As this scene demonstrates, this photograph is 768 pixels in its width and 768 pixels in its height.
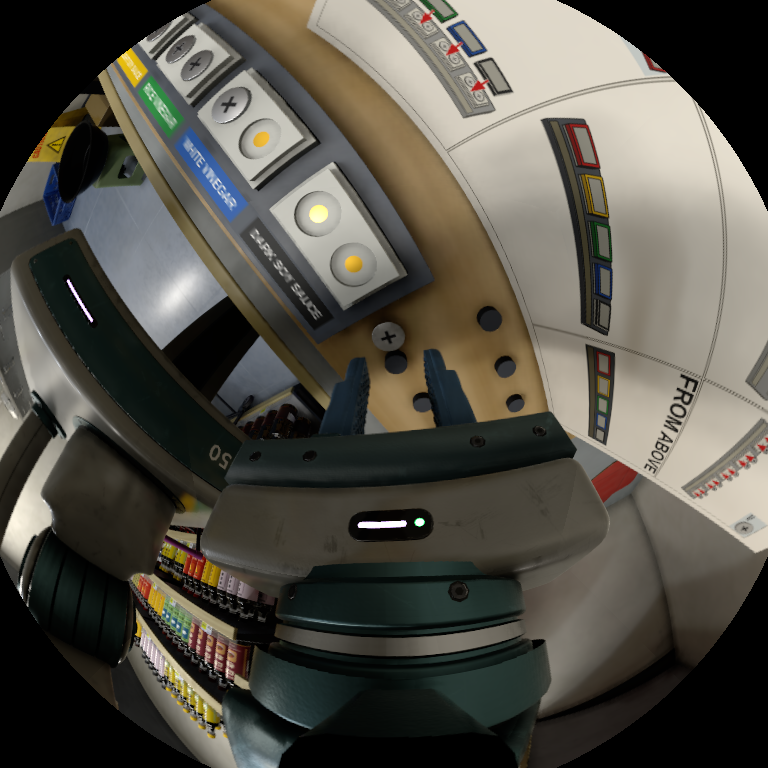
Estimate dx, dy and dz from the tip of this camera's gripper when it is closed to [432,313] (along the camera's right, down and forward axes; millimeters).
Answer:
(27, -40, 14)

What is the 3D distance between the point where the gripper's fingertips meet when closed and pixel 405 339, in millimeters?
37

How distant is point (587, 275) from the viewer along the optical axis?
9.5cm

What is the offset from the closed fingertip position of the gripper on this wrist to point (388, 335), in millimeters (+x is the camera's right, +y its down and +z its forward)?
(-4, -24, 20)

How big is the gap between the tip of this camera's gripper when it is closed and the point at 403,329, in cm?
3.6

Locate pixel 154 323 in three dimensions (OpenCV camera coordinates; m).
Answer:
(-1.421, -0.375, 1.084)

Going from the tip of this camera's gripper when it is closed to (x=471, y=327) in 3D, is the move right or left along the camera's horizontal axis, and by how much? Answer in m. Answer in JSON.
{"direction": "right", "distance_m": 0.059}

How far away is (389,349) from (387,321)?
2.3 cm

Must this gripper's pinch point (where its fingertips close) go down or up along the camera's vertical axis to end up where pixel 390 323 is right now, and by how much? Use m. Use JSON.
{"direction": "up", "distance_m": 0.032}

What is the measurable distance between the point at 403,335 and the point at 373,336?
2.2 cm

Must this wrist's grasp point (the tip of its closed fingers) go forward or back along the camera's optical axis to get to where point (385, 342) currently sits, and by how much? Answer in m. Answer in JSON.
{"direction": "forward", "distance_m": 0.024}

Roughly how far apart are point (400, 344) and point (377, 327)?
22 millimetres

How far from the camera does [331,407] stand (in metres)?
0.116

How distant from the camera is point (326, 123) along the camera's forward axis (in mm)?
81

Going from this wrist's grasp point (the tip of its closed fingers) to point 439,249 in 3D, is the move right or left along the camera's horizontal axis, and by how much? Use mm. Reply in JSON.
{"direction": "right", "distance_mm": 29}

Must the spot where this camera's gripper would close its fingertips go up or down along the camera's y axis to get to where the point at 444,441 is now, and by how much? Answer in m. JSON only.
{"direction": "down", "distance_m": 0.028}

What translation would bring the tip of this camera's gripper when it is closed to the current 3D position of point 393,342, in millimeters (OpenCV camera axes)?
(-1, -20, 24)

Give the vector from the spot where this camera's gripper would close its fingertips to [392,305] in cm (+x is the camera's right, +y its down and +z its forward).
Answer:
(-0.2, -4.4, 1.0)

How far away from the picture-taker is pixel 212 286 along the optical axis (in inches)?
38.94

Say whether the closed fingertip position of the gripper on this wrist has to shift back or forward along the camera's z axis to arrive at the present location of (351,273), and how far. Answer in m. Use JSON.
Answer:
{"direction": "back", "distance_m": 0.031}
